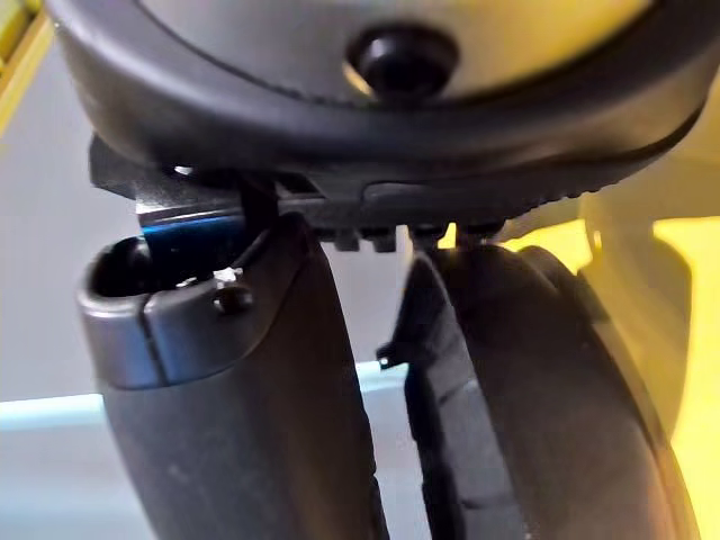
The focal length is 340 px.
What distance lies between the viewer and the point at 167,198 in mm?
64

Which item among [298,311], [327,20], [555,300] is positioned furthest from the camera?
[555,300]

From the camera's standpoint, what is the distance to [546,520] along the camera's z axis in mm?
71

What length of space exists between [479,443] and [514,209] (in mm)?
54

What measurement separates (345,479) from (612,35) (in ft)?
0.299

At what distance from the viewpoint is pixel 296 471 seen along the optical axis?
64 millimetres

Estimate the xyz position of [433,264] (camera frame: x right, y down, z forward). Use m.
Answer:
(0.019, -0.003, 0.098)

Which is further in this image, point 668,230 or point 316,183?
point 668,230

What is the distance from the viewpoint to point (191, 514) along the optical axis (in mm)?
60

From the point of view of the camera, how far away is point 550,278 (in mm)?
100

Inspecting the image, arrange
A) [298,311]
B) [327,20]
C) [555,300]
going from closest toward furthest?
[327,20] < [298,311] < [555,300]

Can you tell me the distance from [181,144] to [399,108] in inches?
1.47

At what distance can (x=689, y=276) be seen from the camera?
0.100m

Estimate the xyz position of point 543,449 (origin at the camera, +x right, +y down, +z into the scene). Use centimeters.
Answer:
(3.7, 3.6, 7.1)

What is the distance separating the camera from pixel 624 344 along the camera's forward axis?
0.355 feet

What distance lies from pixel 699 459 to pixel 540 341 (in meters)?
0.062

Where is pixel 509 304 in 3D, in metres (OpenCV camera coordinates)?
(0.037, 0.008, 0.089)

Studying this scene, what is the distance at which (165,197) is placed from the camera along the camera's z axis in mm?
64

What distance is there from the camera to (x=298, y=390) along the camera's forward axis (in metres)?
0.065

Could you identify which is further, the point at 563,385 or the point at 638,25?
the point at 563,385

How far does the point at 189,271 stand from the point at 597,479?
9.2cm

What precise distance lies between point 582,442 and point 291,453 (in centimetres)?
6.0

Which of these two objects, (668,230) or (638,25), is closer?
(638,25)
